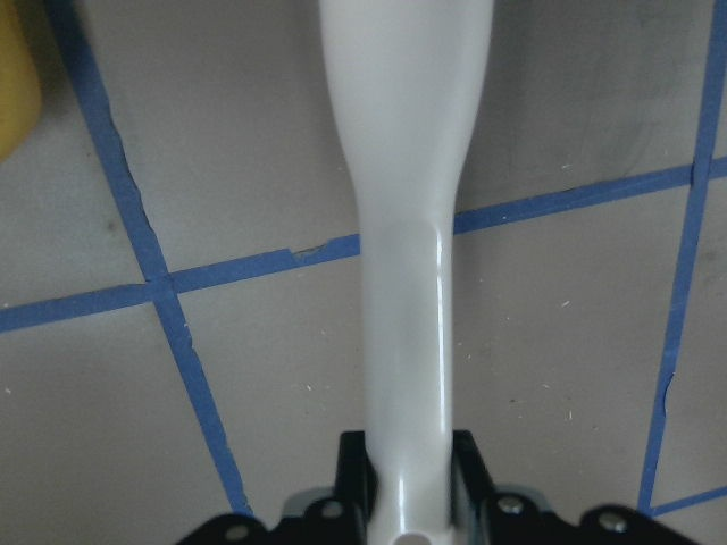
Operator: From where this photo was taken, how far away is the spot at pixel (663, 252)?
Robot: 25.8 centimeters
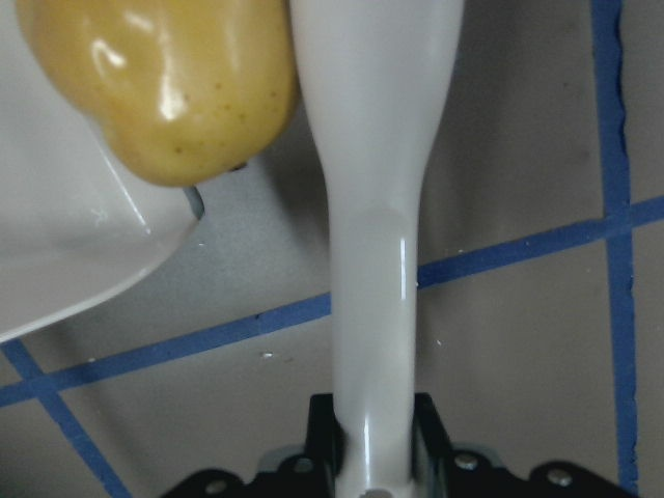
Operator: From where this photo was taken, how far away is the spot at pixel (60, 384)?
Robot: 20.1 centimeters
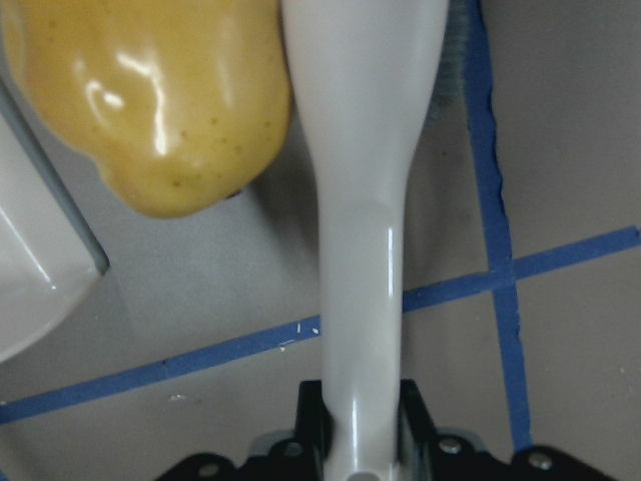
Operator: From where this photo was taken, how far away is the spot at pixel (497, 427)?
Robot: 22.0 centimeters
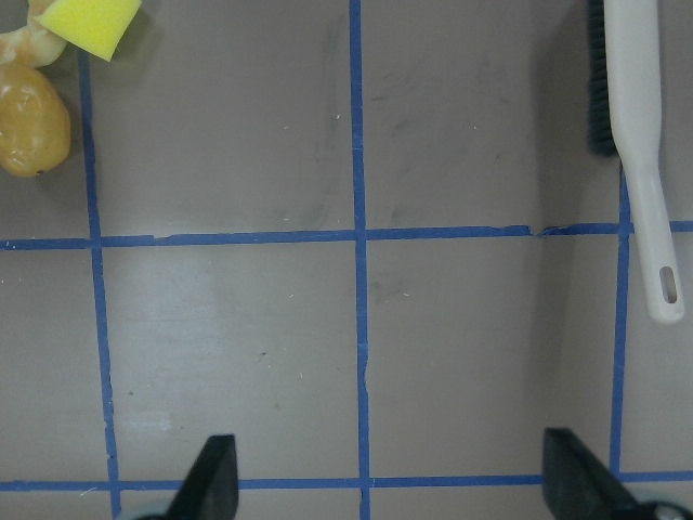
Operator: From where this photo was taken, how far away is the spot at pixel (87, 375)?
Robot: 47.8 centimeters
